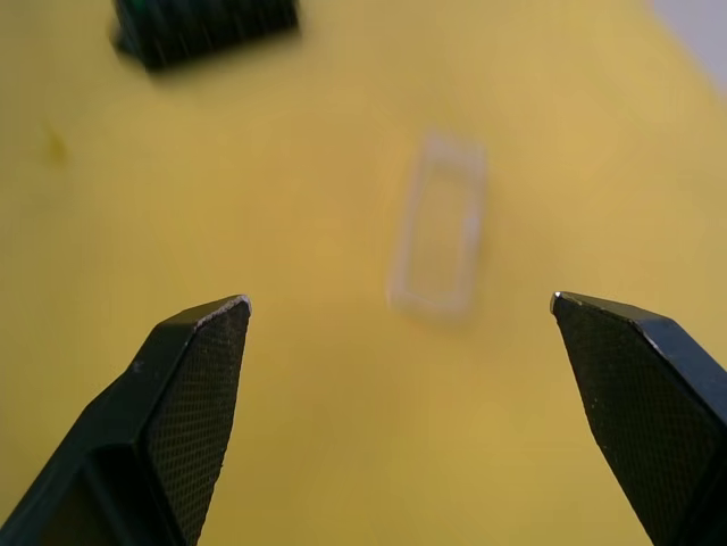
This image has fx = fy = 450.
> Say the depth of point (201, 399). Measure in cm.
About 7.3 centimetres
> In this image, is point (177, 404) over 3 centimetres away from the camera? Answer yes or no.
Yes
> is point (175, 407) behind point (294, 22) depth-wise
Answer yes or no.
No
